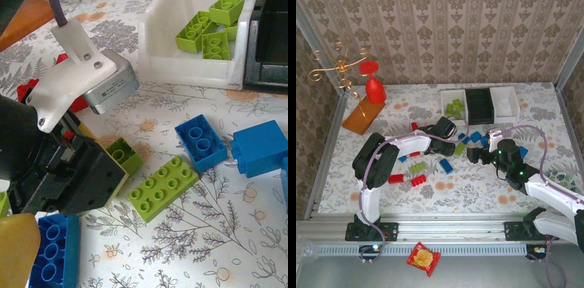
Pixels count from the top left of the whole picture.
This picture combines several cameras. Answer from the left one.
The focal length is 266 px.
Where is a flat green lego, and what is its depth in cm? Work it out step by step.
Pixel: (163, 188)
Opposite edges: (135, 210), (189, 166)
Size in the image = √((189 - 135)² + (210 - 166)²) = 70 px
Real size ≈ 6.2 cm
Distance from the camera = focal length × real size / size in the image = 266 × 6.2 / 70 = 23.6 cm
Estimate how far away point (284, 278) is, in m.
0.189
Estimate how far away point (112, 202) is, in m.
0.259
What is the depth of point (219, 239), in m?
0.215
